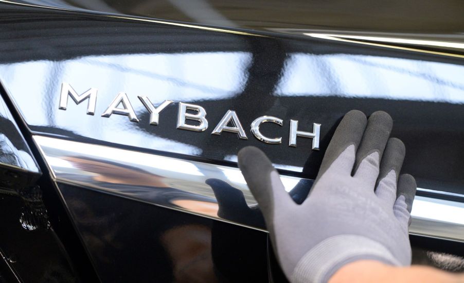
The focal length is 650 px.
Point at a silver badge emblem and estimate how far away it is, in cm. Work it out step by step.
Position in the image: (188, 115)
Edges: (60, 95), (318, 138)
Apparent size = √((318 - 60)² + (138 - 95)²) = 262 px
True size ≈ 22.1 cm
Depth = focal length · true size / apparent size = 650 · 22.1 / 262 = 54.8 cm
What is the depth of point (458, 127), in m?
0.577
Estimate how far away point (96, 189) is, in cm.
54.1
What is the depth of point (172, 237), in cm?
54.8
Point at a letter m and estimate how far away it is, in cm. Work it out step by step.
Position in the image: (77, 97)
Edges: (61, 93), (96, 101)
Apparent size = √((96 - 61)² + (101 - 93)²) = 36 px
True size ≈ 3.0 cm
Depth = focal length · true size / apparent size = 650 · 3.0 / 36 = 54.2 cm
